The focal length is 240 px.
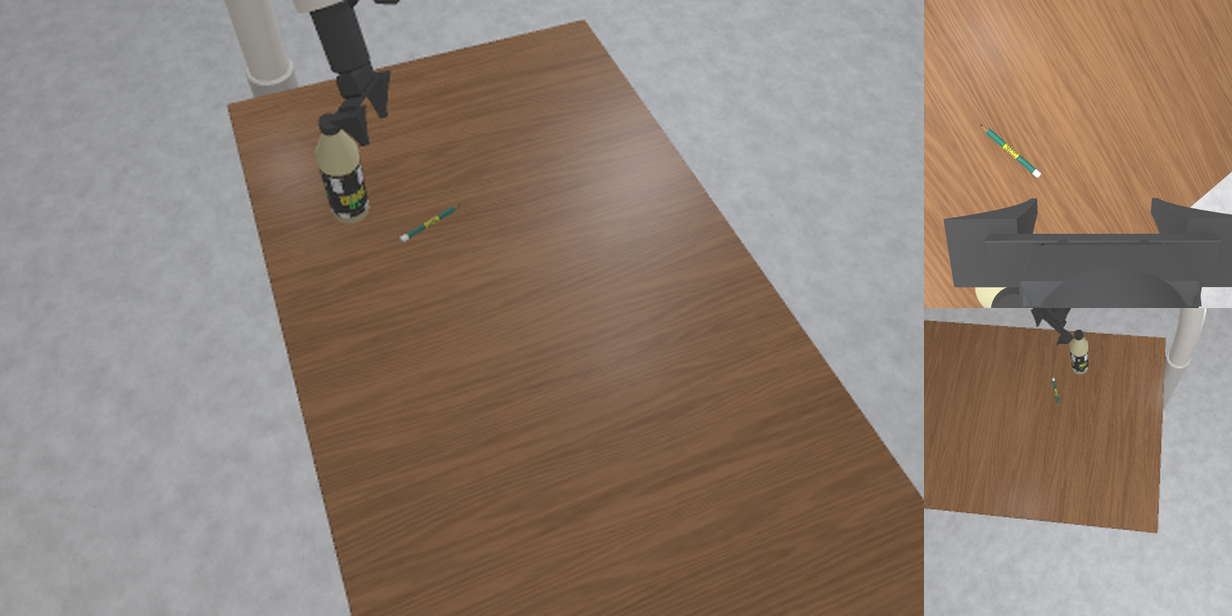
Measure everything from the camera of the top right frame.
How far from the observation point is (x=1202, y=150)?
1.589ft

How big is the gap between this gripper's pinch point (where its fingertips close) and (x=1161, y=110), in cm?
36.2

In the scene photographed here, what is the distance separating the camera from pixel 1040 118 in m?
0.39

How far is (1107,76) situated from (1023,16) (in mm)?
172

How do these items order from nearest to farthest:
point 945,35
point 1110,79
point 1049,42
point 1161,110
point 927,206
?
point 927,206 → point 945,35 → point 1049,42 → point 1110,79 → point 1161,110

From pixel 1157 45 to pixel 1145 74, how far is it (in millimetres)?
68

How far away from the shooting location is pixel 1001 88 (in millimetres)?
372

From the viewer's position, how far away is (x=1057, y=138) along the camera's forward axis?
0.39m

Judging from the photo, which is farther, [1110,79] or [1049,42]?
[1110,79]

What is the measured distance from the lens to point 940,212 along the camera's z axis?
0.34 meters

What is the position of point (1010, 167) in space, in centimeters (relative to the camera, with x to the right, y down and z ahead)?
(-10.6, 2.2, 36.8)

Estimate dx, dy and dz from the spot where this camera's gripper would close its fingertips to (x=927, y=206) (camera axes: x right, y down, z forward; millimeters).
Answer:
(-222, 40, 177)

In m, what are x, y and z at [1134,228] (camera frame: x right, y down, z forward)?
(0.101, 0.135, 0.426)

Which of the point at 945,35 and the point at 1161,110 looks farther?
the point at 1161,110

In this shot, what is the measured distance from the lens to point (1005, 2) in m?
0.38

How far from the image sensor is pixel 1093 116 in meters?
0.42

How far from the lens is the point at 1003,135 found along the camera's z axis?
368mm

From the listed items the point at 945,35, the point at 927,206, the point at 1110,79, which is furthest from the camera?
the point at 1110,79

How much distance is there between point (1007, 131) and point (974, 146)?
54 mm

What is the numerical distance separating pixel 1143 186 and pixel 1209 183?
0.16 metres

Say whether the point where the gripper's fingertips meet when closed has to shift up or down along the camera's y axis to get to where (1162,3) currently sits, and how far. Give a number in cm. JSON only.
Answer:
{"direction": "up", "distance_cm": 33.9}

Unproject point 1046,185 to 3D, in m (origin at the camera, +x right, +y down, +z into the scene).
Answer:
(-0.051, 0.051, 0.383)

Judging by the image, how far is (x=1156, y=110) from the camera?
17.97 inches

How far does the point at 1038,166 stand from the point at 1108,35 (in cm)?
27.2

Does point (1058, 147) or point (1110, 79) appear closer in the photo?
point (1058, 147)

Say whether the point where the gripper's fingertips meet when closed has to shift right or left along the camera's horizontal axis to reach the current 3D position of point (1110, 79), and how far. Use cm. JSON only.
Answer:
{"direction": "right", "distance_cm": 4.9}

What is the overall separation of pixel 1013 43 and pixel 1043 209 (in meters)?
0.27
